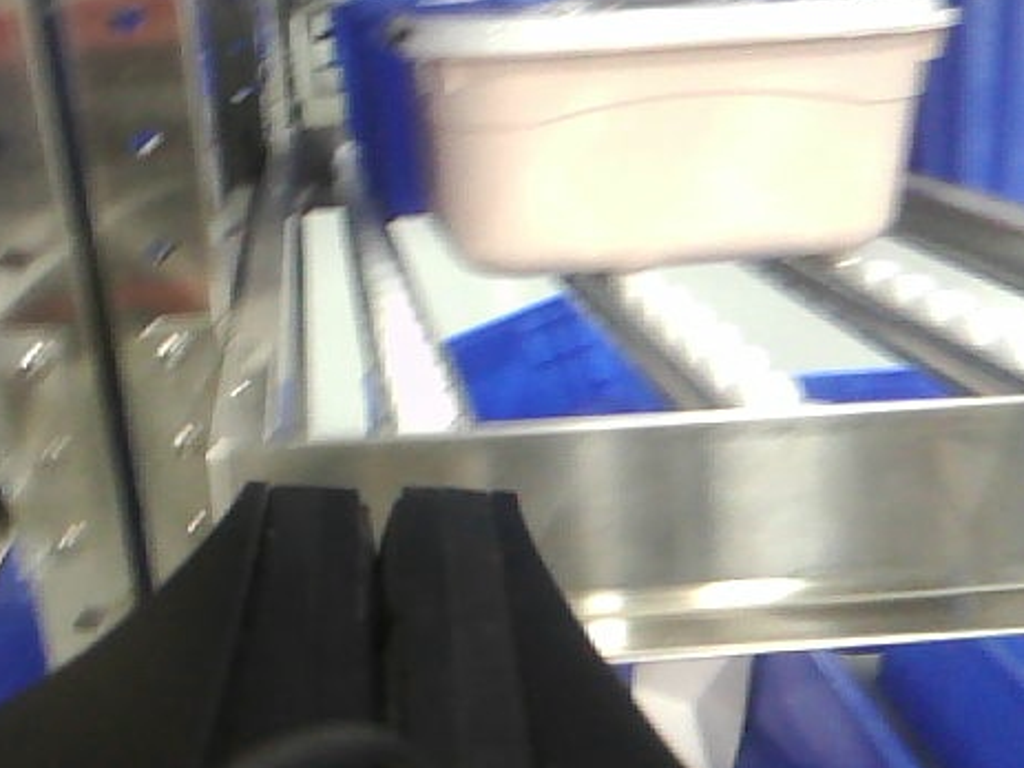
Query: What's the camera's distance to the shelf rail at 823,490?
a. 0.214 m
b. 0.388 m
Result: b
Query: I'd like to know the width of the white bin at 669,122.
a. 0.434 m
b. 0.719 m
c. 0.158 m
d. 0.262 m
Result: c
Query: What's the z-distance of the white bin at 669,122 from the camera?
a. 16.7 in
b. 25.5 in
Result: b
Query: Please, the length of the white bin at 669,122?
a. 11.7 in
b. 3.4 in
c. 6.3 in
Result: a
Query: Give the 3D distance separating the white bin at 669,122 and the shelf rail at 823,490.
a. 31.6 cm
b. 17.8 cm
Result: a
